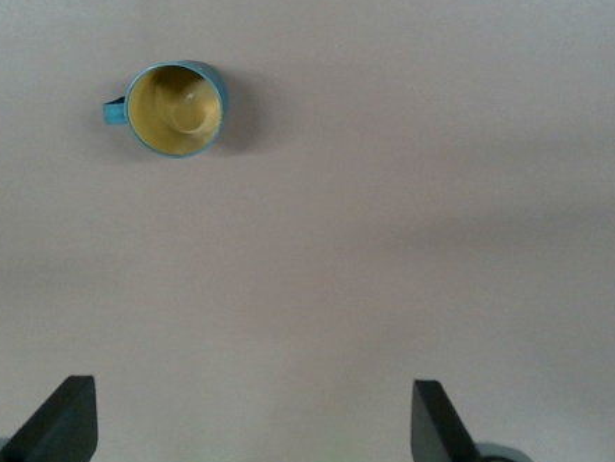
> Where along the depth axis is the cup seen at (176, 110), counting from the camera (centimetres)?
The depth is 53.6 cm.
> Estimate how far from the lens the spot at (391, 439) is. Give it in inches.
Around 27.5 in.
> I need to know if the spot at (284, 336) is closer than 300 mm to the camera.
no
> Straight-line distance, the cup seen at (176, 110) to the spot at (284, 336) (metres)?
The distance is about 0.284 m.
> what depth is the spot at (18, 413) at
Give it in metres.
Depth: 0.655 m.
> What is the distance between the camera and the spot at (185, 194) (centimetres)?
Roughly 56.9 cm from the viewpoint.
